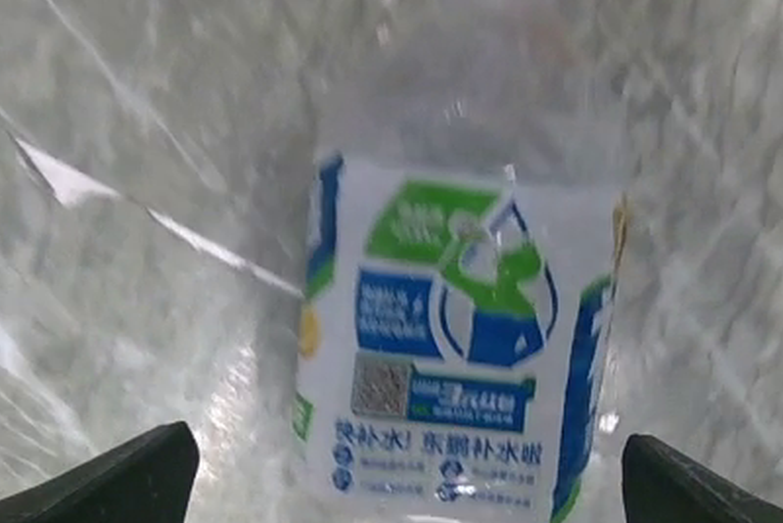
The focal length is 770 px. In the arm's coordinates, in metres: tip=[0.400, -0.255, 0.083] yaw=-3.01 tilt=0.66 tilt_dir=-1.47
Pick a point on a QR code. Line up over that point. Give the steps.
QR code: at (380, 390)
Going straight down, the gripper lands at: (406, 438)
Error right in the picture ~ -0.005 m
Error up in the picture ~ 0.010 m
Picture right, in the arm's axes = (cos(yaw), sin(yaw)) = (cos(-3.01), sin(-3.01)) = (-0.991, -0.131)
Picture up, in the arm's axes = (-sin(yaw), cos(yaw)) = (0.131, -0.991)
Move = error right * picture right + error up * picture up = -0.005 * (-0.991, -0.131) + 0.010 * (0.131, -0.991) = (0.006, -0.009) m
New position = tip + move = (0.400, -0.255) + (0.006, -0.009) = (0.406, -0.264) m
Distance to move = sqrt(0.006**2 + (-0.009)**2) = 0.011 m
Lined up before moving (within 0.02 m)? 0.011 < 0.02, so yes
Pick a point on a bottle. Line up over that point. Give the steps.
Bottle: at (466, 220)
Going straight down, the gripper lands at: (406, 438)
Error right in the picture ~ 0.012 m
Error up in the picture ~ 0.043 m
Picture right, in the arm's axes = (cos(yaw), sin(yaw)) = (cos(-3.01), sin(-3.01)) = (-0.991, -0.131)
Picture up, in the arm's axes = (-sin(yaw), cos(yaw)) = (0.131, -0.991)
Move = error right * picture right + error up * picture up = 0.012 * (-0.991, -0.131) + 0.043 * (0.131, -0.991) = (-0.006, -0.044) m
New position = tip + move = (0.400, -0.255) + (-0.006, -0.044) = (0.394, -0.299) m
Distance to move = sqrt((-0.006)**2 + (-0.044)**2) = 0.044 m
Lined up before moving (within 0.02 m)? 0.044 >= 0.02, so no
